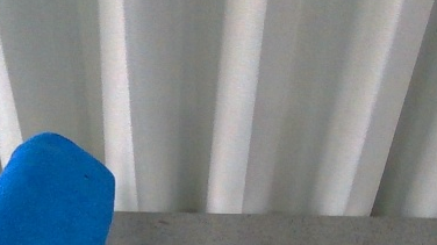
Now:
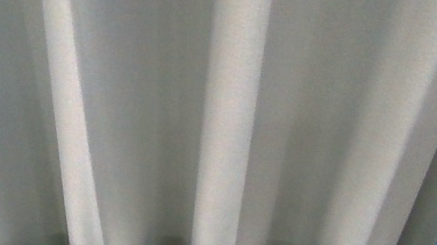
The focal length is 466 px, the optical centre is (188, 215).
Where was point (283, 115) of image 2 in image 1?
[277, 96]
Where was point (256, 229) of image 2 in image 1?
[258, 191]
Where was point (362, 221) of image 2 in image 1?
[342, 181]
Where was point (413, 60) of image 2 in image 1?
[372, 51]
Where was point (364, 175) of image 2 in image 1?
[342, 144]
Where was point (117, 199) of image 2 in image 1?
[150, 165]
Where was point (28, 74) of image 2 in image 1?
[83, 68]
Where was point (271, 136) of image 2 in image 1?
[268, 112]
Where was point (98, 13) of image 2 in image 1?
[141, 19]
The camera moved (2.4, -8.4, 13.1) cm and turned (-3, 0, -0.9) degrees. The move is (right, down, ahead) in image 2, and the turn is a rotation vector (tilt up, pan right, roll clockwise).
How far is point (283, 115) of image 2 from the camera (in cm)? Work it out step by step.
Match in image 1: (277, 96)
Lens distortion: small
With the camera's turn undone = (277, 96) rotated by (3, 0, 0.9) degrees = (280, 71)
Parallax in y = 71 - 115 = -44 px
Pixels from centre = 71 - 215 = -144 px
Depth = (focal length * move down - pixels from centre * move ahead) / parallax = (466 * (-8.4) - (-144) * 13.1) / (-44) = (-3914.4 - (-1886.4)) / (-44) = -2028 / (-44) = 46.1 cm
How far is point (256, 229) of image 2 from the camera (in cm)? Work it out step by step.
Match in image 1: (258, 191)
Lens distortion: small
With the camera's turn undone = (258, 191) rotated by (3, 0, 0.9) degrees = (259, 168)
Parallax in y = 168 - 229 = -61 px
Pixels from centre = 168 - 215 = -47 px
Depth = (focal length * move down - pixels from centre * move ahead) / parallax = (466 * (-8.4) - (-47) * 13.1) / (-61) = (-3914.4 - (-615.7)) / (-61) = -3298.7 / (-61) = 54.1 cm
